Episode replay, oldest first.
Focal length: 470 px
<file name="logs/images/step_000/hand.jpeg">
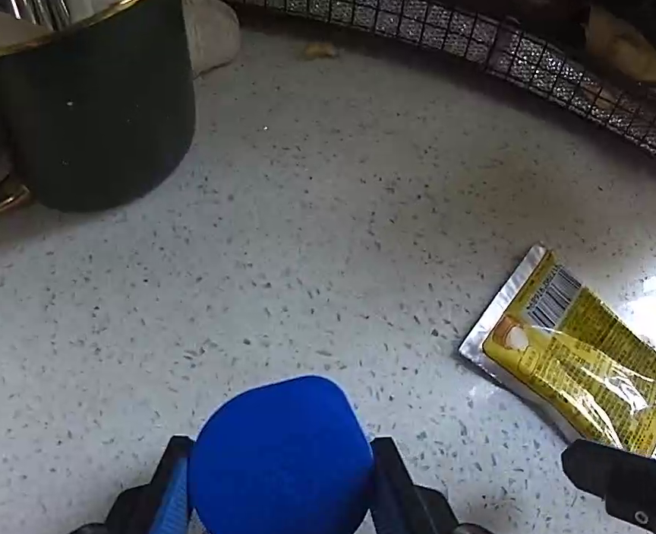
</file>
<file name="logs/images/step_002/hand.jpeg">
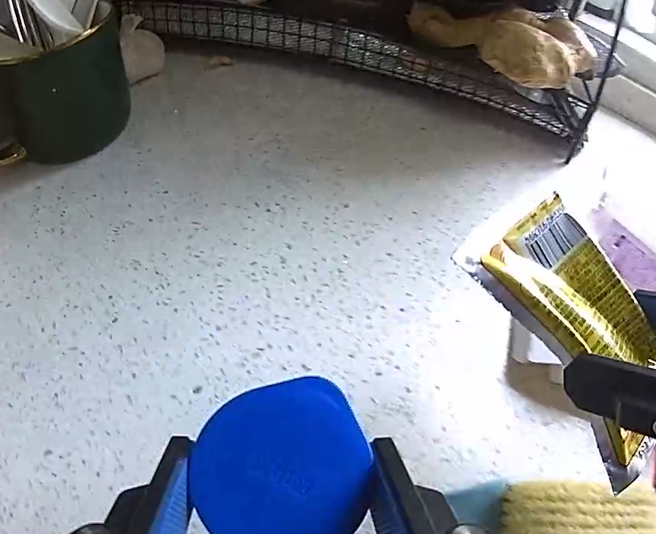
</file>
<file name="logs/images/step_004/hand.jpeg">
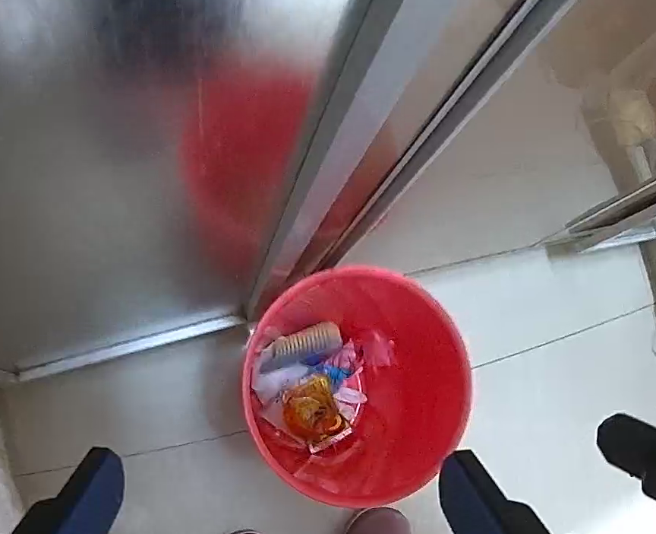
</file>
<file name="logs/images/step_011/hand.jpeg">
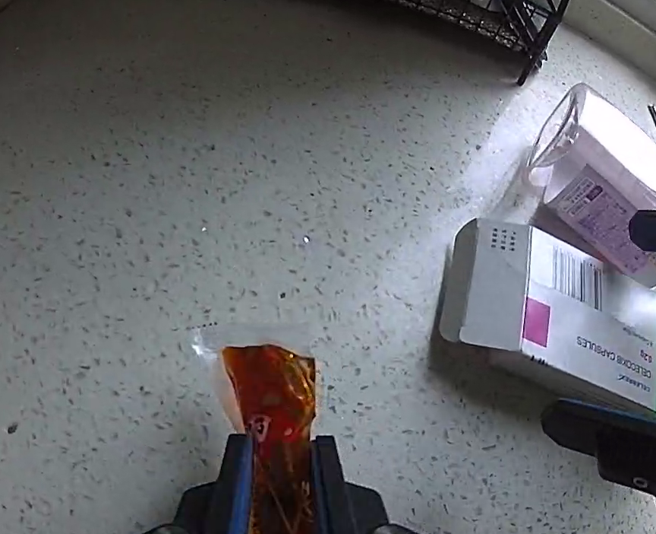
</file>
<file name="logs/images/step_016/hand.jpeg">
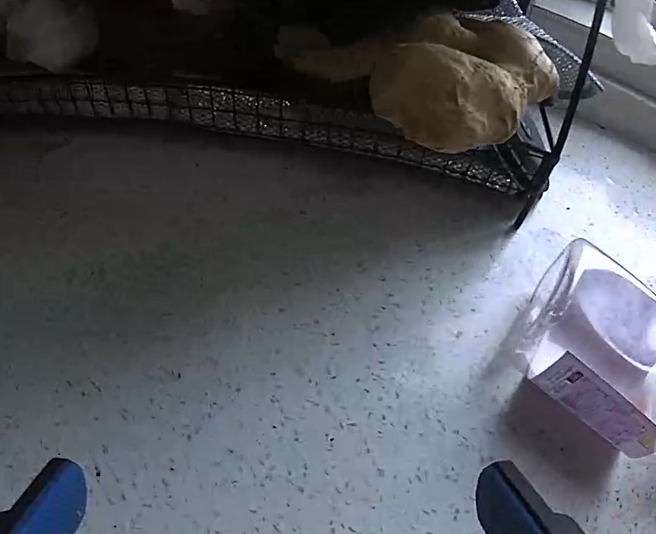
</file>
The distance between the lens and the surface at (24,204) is 0.219 m.
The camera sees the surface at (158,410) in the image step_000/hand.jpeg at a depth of 0.141 m.
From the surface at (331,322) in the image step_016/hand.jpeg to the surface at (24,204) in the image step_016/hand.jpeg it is 0.183 m.
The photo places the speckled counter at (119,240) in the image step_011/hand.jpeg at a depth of 0.152 m.
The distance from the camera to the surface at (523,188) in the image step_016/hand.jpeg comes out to 0.228 m.
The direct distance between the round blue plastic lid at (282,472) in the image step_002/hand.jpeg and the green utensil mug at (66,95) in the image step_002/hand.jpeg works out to 0.236 m.
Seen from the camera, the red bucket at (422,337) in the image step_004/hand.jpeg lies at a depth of 0.451 m.
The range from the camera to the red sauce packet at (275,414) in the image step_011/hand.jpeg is 0.102 m.
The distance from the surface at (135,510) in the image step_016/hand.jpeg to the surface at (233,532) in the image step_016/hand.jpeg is 0.039 m.
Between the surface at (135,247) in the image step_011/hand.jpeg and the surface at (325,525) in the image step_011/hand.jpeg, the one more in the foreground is the surface at (325,525) in the image step_011/hand.jpeg.
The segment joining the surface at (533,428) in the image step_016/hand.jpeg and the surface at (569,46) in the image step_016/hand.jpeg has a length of 0.262 m.
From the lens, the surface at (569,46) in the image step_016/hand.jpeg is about 0.275 m away.
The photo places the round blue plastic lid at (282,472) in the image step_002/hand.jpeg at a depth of 0.097 m.
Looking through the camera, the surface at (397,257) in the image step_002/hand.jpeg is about 0.243 m away.
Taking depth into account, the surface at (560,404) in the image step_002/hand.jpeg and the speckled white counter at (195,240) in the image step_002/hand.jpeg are 0.205 m apart.
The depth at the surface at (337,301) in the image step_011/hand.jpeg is 0.159 m.
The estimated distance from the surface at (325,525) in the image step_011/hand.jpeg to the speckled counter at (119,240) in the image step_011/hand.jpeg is 0.121 m.
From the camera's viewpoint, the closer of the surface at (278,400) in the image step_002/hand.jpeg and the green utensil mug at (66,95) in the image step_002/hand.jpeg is the surface at (278,400) in the image step_002/hand.jpeg.
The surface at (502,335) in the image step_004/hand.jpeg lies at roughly 0.696 m from the camera.
